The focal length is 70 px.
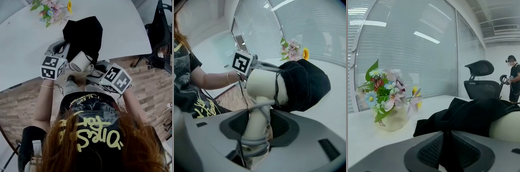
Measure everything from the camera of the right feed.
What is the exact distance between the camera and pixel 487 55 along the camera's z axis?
2.357 metres

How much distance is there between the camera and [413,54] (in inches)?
22.52

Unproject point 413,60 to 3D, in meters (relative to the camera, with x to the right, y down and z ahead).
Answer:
(-0.173, -0.215, 0.579)

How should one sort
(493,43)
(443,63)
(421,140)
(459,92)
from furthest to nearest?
(493,43), (459,92), (443,63), (421,140)

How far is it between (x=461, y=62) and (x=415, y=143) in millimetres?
1171

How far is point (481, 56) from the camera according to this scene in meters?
1.879

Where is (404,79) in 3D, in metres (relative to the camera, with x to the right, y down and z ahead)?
(-0.229, -0.050, 0.541)

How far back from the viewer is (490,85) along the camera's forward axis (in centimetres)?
48.6

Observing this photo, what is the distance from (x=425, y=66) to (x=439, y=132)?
24.78 inches

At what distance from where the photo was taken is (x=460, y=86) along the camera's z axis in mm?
1033

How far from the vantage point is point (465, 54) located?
1.145 meters

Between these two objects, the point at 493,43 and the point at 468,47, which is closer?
the point at 468,47

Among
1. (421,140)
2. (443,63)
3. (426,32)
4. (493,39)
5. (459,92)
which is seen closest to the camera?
(421,140)

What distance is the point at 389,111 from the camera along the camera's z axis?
0.156 metres

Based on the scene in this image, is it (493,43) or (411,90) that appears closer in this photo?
(411,90)

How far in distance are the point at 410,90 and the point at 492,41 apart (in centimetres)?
338.2

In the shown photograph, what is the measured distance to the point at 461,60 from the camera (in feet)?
3.462

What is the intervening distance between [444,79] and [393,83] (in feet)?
2.299

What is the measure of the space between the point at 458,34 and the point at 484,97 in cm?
108.0

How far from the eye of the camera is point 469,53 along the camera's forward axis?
1.284m

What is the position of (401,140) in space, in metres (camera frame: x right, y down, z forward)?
(-0.091, 0.139, 0.145)

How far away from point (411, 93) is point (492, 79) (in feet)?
9.990

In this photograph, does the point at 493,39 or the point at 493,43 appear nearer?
the point at 493,39
